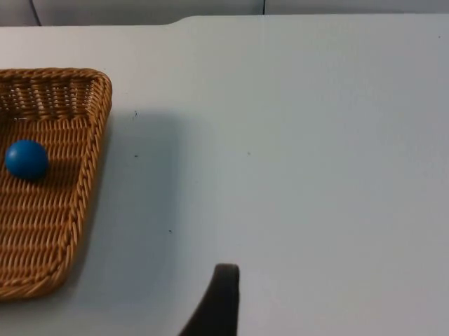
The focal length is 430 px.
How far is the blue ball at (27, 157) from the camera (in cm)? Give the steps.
True span ≈ 4.3 cm
Opposite edges: (22, 178), (32, 140)
Span in the image = √((32 - 22)² + (178 - 140)²) = 39 px
Distance = focal length × true span / span in the image = 430 × 4.3 / 39 = 47.4 cm
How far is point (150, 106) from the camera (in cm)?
58.8
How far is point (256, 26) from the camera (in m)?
0.718
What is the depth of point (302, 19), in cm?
73.0
